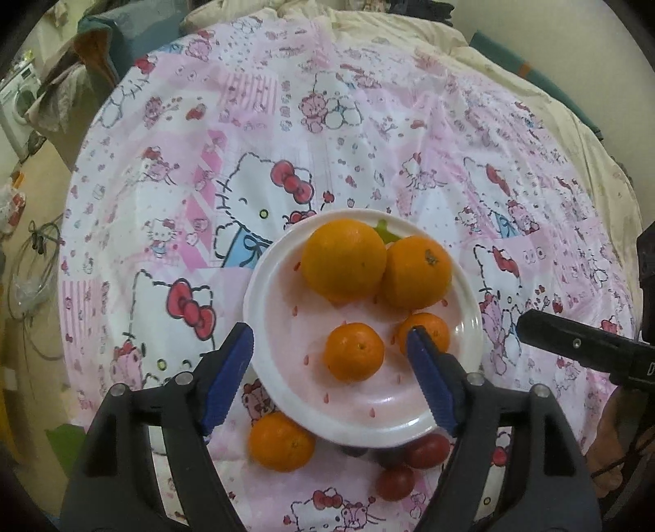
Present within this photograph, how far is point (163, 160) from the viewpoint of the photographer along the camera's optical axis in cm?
20.2

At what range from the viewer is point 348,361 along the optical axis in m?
0.155

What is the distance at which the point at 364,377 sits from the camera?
0.160 m

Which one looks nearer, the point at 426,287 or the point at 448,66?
the point at 426,287

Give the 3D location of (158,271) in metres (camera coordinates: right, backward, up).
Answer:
(-0.128, -0.158, -0.006)

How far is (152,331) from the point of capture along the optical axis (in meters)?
0.139

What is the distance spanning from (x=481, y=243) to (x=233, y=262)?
250 millimetres

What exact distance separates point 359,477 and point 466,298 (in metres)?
0.181

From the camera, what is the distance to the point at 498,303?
0.702 ft

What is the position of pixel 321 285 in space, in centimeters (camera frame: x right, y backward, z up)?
(-0.6, -17.8, -1.6)

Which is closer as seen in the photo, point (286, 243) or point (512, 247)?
point (286, 243)

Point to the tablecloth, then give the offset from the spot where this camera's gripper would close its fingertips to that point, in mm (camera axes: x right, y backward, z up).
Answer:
(368, 143), offset (46, -136, 173)

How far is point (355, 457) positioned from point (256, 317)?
132mm

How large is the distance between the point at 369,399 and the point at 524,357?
19.2 cm

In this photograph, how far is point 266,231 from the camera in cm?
21.5

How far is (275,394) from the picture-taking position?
14.1 centimetres

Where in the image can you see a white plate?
(360, 421)

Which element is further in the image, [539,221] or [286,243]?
[539,221]

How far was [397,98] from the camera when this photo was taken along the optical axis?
35.5cm
